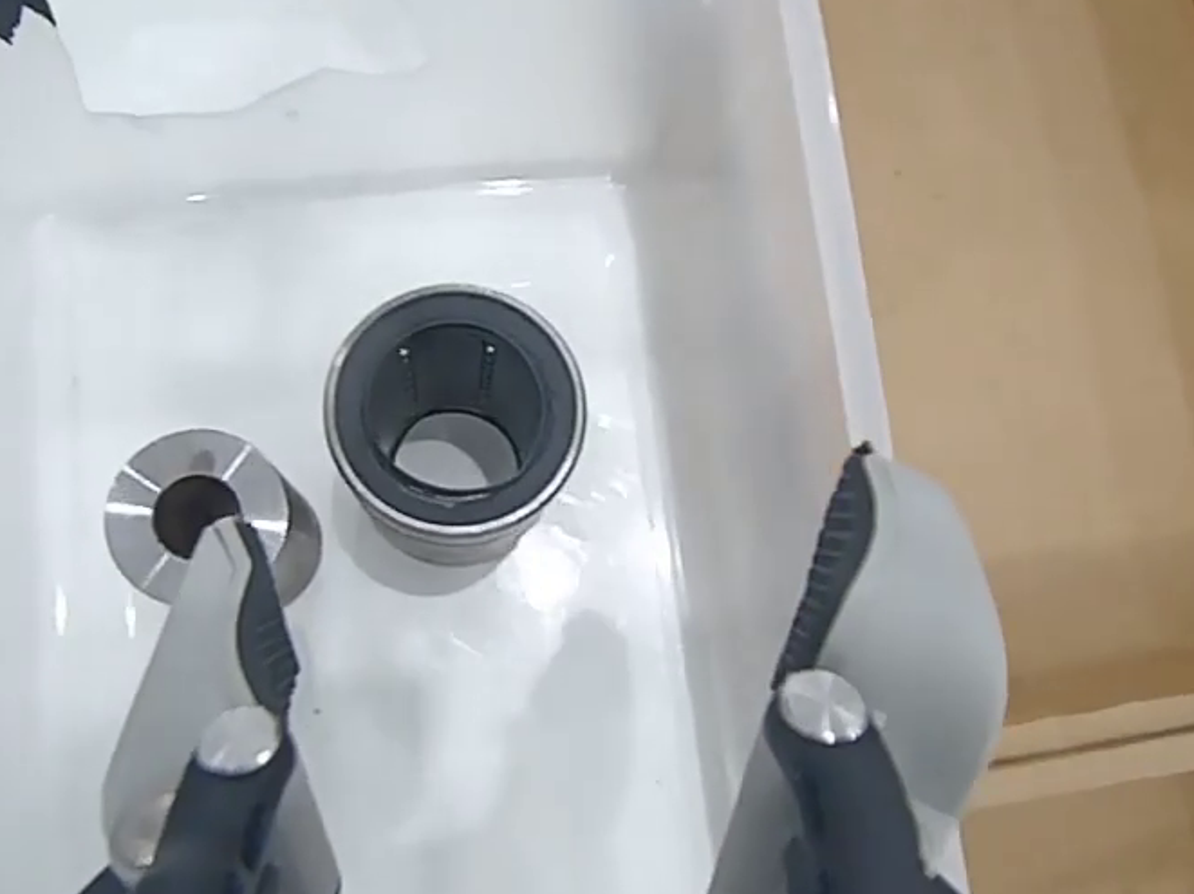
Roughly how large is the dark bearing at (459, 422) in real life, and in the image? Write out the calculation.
Actual span ~ 5.2 cm
Opposite edges: (357, 327), (547, 503)
Span in the image = sqrt((547 - 357)**2 + (503 - 327)**2) = 259 px
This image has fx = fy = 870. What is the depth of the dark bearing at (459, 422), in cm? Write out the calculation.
Distance = focal length * actual span / span in the image = 870 * 5.2 / 259 = 17.5 cm
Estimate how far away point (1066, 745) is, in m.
0.18
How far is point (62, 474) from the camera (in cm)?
22.7
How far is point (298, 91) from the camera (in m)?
0.21
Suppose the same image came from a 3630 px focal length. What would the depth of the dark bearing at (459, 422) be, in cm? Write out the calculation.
Distance = focal length * actual span / span in the image = 3630 * 5.2 / 259 = 72.9 cm
